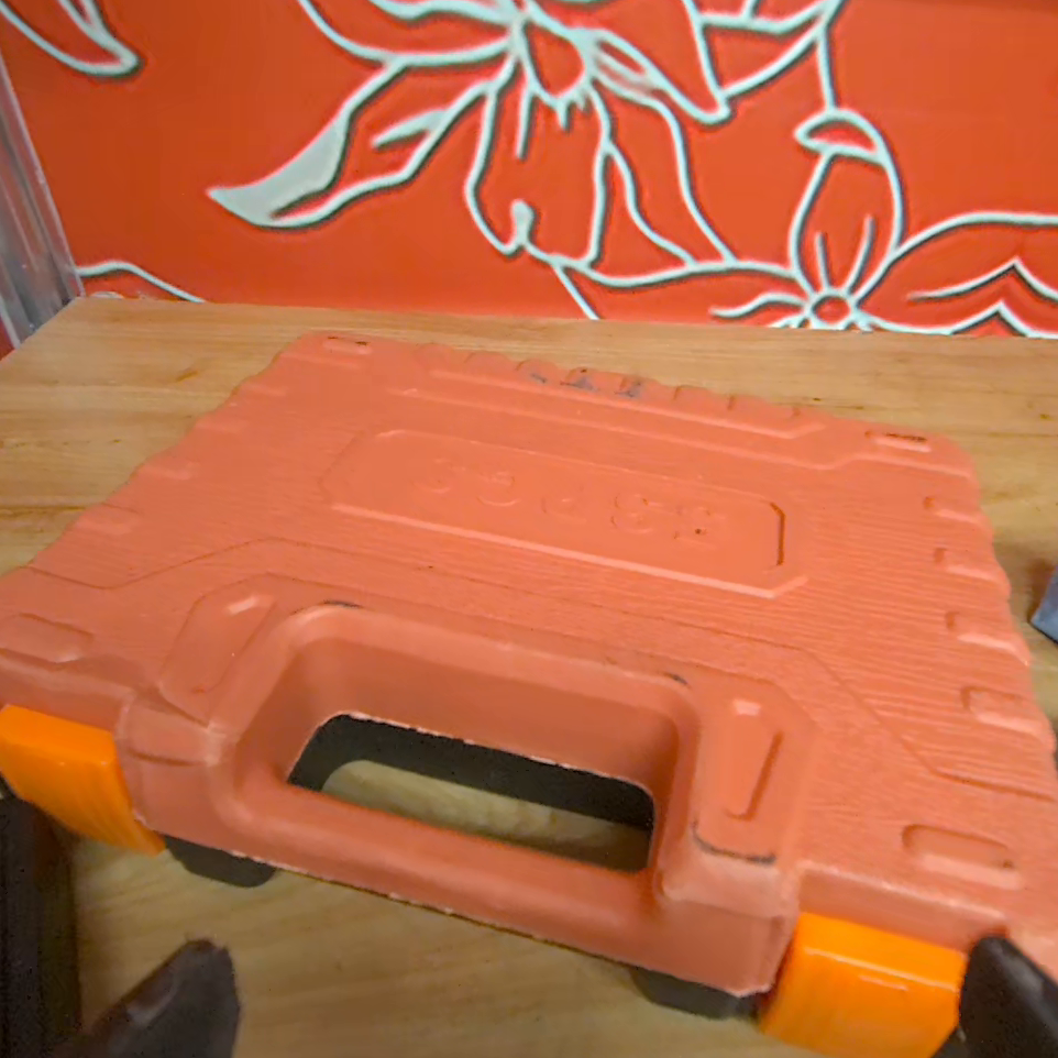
(1) How much length does the tool case have? In m, please. Leave out the unit.
Solution: 0.256
(2) What's the range from the camera to the tool case? In m, please. Leave out the unit.
Solution: 0.205
